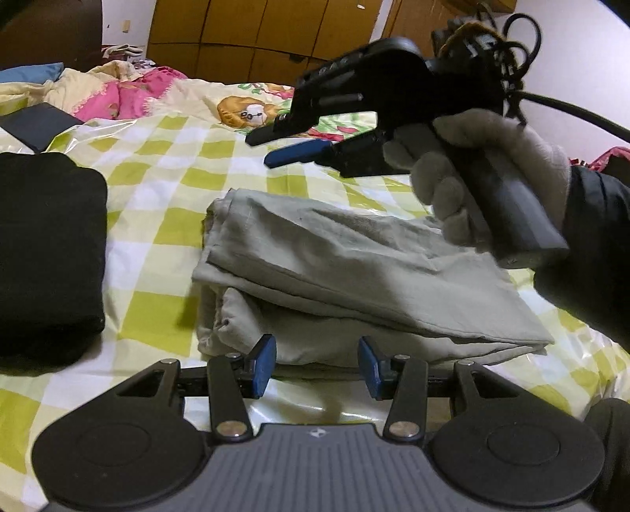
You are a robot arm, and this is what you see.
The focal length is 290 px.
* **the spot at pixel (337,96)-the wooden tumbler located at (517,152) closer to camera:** Can't see any wooden tumbler.
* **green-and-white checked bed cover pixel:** (157,205)
